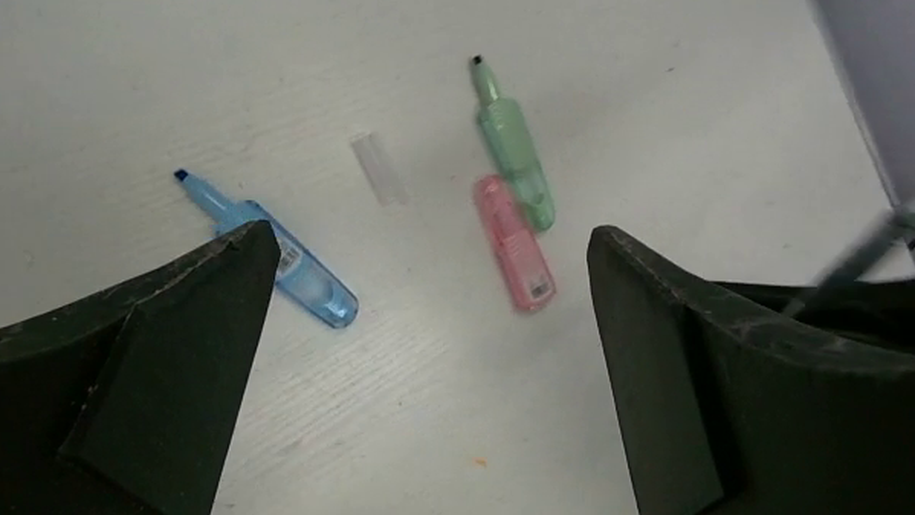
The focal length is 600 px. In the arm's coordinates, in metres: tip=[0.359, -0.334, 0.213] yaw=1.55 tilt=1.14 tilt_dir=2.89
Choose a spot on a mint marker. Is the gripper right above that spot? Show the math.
Mint marker: at (501, 121)
Where the gripper would land: (288, 263)
Gap right in the image ≈ 0.123 m
Gap up in the image ≈ 0.089 m
Image right, in the arm's axes = (cos(yaw), sin(yaw)) = (cos(1.55), sin(1.55)) = (0.021, 1.000)
Image up, in the arm's axes = (-sin(yaw), cos(yaw)) = (-1.000, 0.021)
Move = gap right × image right + gap up × image up = 0.123 × (0.021, 1.000) + 0.089 × (-1.000, 0.021) = (-0.086, 0.125) m
Goal = tip + move = (0.359, -0.334) + (-0.086, 0.125) = (0.273, -0.209) m
Distance to move = √((-0.086)² + 0.125²) = 0.152 m
Lined up (within 0.02 m)? 0.152 ≥ 0.02, so no
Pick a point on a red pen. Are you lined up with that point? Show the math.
Red pen: at (529, 278)
Where the gripper would land: (288, 263)
Gap right in the image ≈ 0.143 m
Gap up in the image ≈ -0.006 m
Image right, in the arm's axes = (cos(yaw), sin(yaw)) = (cos(1.55), sin(1.55)) = (0.021, 1.000)
Image up, in the arm's axes = (-sin(yaw), cos(yaw)) = (-1.000, 0.021)
Move = gap right × image right + gap up × image up = 0.143 × (0.021, 1.000) + (-0.006) × (-1.000, 0.021) = (0.009, 0.143) m
Goal = tip + move = (0.359, -0.334) + (0.009, 0.143) = (0.368, -0.191) m
Distance to move = √(0.009² + 0.143²) = 0.143 m
Lined up (within 0.02 m)? 0.143 ≥ 0.02, so no
